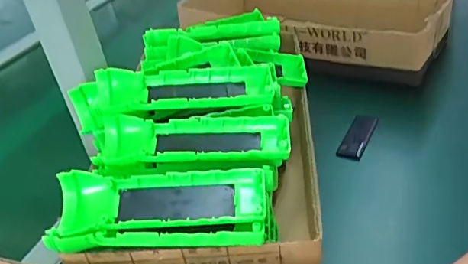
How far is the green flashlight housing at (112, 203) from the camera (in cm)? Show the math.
Edges: (61, 213), (269, 210)
Actual size ≈ 16.2 cm
Size in pixels = √((269 − 61)² + (213 − 210)²) = 208 px
Focal length ≈ 470 px
Depth = focal length × actual size / size in pixels = 470 × 16.2 / 208 = 36.6 cm
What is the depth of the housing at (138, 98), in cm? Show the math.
Edges: (73, 104), (275, 71)
Actual size ≈ 18.9 cm
Size in pixels = √((275 − 73)² + (104 − 71)²) = 205 px
Depth = focal length × actual size / size in pixels = 470 × 18.9 / 205 = 43.3 cm
